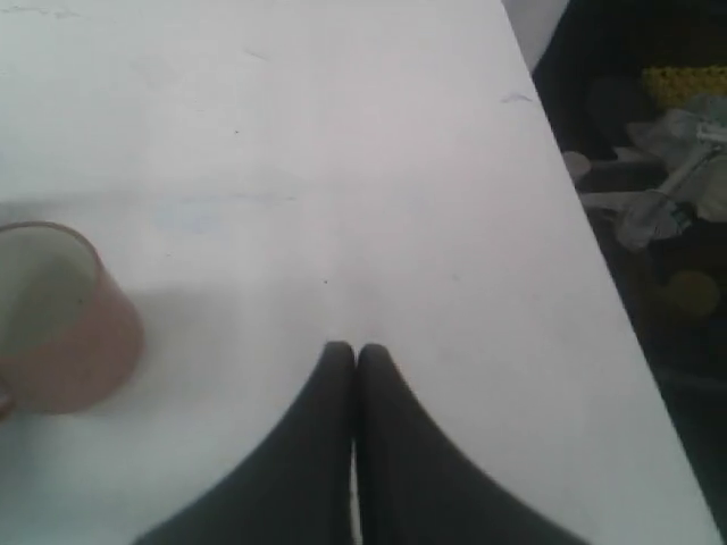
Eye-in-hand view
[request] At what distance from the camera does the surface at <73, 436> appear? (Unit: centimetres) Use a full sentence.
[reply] The surface at <73, 436> appears at a camera distance of 35.1 cm.
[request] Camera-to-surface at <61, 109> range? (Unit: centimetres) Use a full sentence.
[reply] In this image, the depth of the surface at <61, 109> is roughly 50.2 cm.
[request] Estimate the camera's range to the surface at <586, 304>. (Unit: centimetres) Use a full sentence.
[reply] As far as I can tell, the surface at <586, 304> is 43.3 cm from the camera.
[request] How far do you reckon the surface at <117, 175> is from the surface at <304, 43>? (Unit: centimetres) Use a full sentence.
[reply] distance from the surface at <117, 175> to the surface at <304, 43> is roughly 24.2 cm
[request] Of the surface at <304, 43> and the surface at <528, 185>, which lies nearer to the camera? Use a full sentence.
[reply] Depth-wise, of the surface at <304, 43> and the surface at <528, 185>, the nearer is the surface at <528, 185>.
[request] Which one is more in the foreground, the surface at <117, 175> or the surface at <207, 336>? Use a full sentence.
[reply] Comparing how far the surface at <117, 175> and the surface at <207, 336> are from the camera, the nearer is the surface at <207, 336>.
